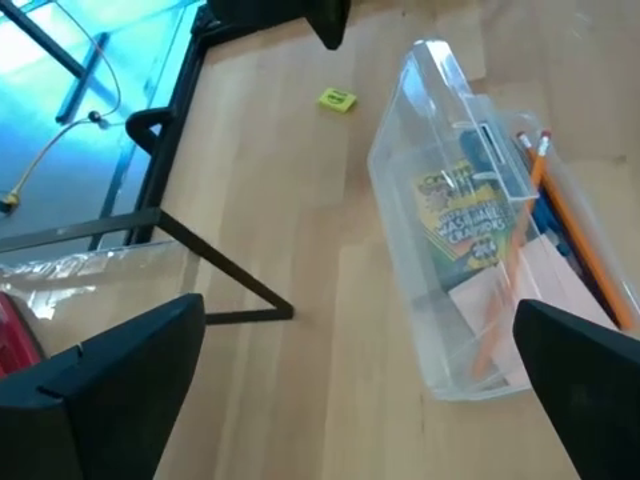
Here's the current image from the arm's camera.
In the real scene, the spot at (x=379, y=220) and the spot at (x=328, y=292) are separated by 8.1cm, point to point.
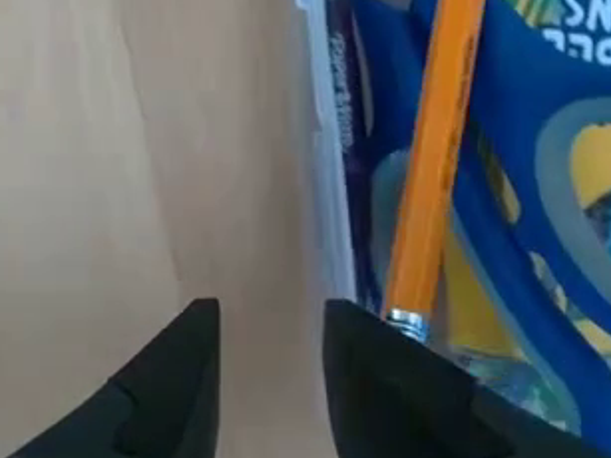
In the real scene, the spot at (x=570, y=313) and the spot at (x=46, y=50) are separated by 12.4cm, point to point.
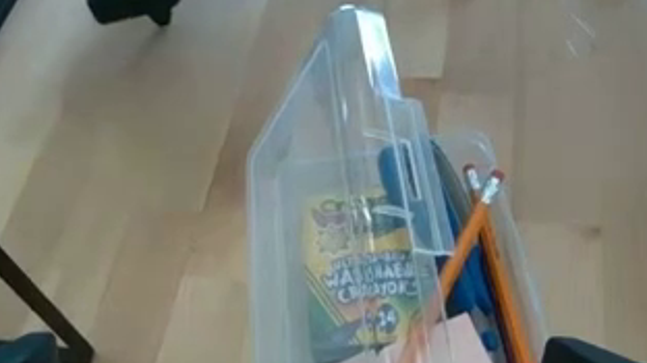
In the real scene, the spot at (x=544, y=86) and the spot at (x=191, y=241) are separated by 25.3cm, point to point.
